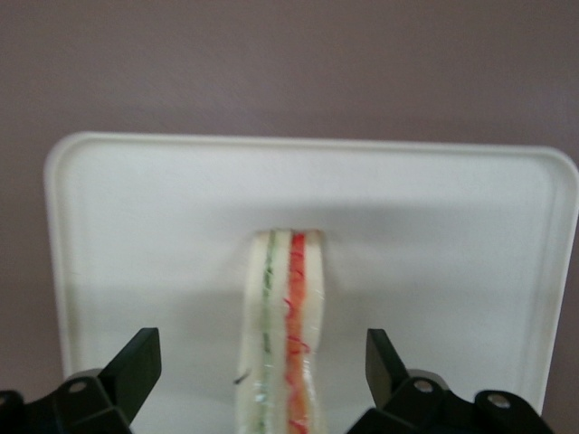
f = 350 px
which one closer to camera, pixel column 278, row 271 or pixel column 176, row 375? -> Pixel column 278, row 271.
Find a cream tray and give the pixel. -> column 154, row 236
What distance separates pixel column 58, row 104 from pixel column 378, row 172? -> 23.6 cm.
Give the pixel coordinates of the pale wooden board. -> I can't tell, because I don't see any pale wooden board.
